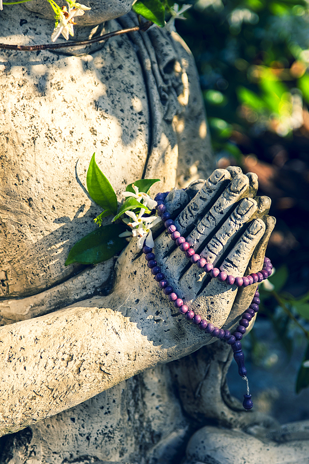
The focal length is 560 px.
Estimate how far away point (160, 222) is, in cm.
41.1
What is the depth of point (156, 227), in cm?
41.4
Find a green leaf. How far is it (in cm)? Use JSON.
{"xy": [98, 245], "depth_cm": 43.3}
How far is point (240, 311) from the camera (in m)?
0.421
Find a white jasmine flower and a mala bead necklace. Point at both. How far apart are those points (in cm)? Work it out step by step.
White jasmine flower: at (141, 197), depth: about 40.9 cm
Mala bead necklace: at (220, 277), depth: about 38.8 cm
Gap across the image: about 7.8 cm
Depth gap = 40.9 - 38.8 = 2.1 cm
Distance = sqrt(gap across the image^2 + depth gap^2) = sqrt(7.8^2 + 2.1^2) = 8.1 cm
